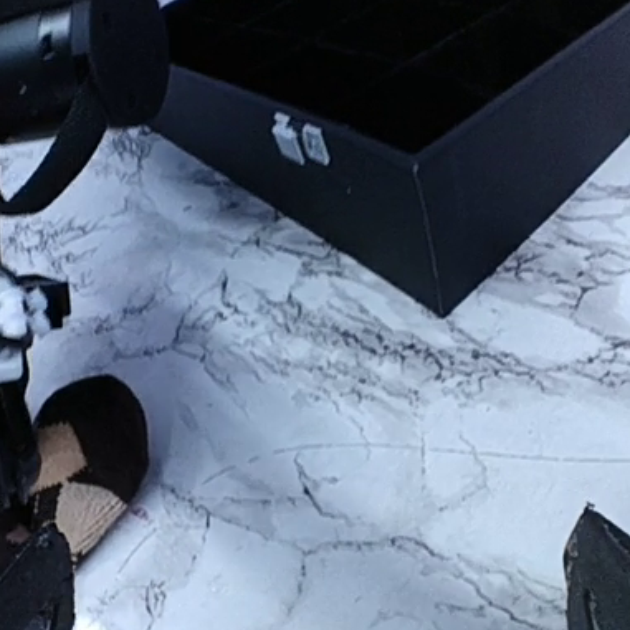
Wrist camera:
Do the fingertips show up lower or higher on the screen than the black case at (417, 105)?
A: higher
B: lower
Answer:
B
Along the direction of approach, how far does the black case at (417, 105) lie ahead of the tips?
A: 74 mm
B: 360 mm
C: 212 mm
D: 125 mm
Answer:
C
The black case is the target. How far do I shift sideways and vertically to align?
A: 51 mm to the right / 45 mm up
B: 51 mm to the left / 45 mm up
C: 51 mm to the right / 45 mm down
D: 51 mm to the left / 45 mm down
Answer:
A
